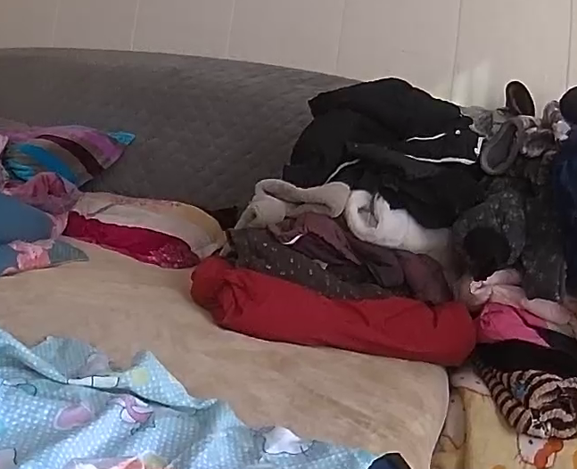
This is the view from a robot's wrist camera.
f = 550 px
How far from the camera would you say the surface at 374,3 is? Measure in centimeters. Approximately 180.1 centimeters
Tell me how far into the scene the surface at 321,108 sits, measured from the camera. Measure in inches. Approximately 53.0 inches
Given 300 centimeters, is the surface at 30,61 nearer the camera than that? Yes
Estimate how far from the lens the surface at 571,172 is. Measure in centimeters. Approximately 98.0 centimeters
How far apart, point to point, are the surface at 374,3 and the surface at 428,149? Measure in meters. Approximately 0.870 meters
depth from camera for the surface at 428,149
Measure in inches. Approximately 46.7 inches
